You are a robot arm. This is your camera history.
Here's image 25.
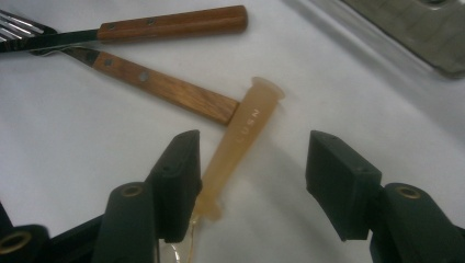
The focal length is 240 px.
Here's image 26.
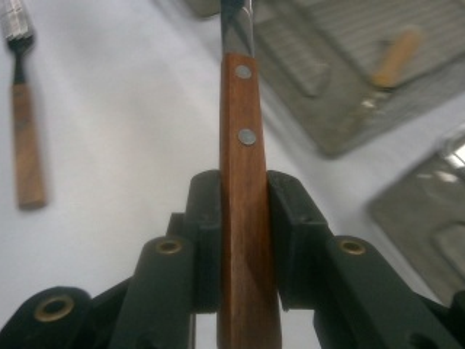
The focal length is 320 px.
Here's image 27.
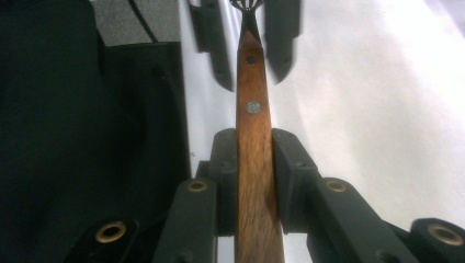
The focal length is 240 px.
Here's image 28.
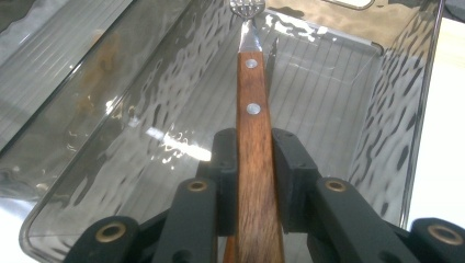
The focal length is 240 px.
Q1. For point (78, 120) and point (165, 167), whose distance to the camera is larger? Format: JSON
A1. {"result": "point (165, 167)"}

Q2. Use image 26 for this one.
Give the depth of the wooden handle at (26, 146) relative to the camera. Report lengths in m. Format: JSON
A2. {"result_m": 0.200}

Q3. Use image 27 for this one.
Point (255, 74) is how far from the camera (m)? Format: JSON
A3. {"result_m": 0.102}

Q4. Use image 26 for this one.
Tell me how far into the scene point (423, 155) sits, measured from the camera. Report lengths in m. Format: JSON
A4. {"result_m": 0.246}

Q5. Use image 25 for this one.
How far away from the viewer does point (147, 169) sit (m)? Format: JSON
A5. {"result_m": 0.141}

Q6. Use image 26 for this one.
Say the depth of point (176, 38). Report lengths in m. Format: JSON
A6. {"result_m": 0.276}

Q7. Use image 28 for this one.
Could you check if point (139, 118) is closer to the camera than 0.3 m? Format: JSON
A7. {"result": true}

